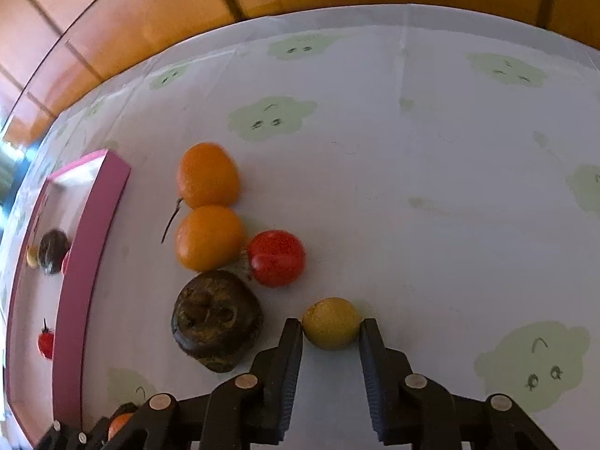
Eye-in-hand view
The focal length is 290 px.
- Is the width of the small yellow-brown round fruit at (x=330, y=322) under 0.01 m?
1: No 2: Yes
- 1
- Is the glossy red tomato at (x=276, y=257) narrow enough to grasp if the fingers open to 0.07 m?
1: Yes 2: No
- 1
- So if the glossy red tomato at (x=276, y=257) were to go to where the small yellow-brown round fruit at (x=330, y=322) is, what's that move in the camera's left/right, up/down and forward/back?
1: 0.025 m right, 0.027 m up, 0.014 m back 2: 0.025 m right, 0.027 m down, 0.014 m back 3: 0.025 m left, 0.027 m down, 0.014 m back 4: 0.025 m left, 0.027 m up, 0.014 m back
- 2
